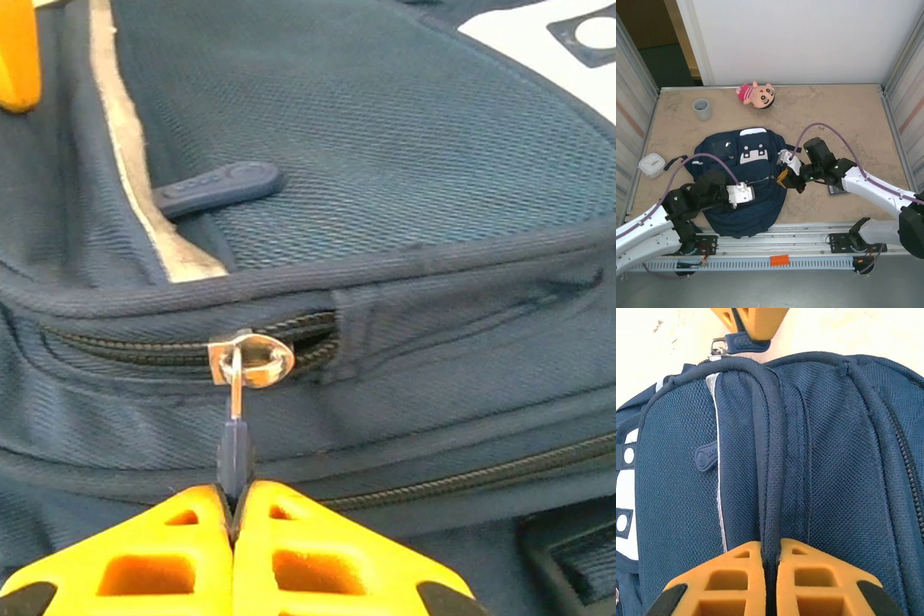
TCP lateral offset to the silver slider seen at x=249, y=357: 0.002 meters right
shift to point the fingers at the zip track seen at x=135, y=352: 0.019 meters left, then 0.017 meters up
the zip track seen at x=135, y=352 offset from the fingertips along pointing direction: 0.023 meters
the silver slider seen at x=249, y=357 ahead of fingertips along the gripper's axis: 0.018 meters
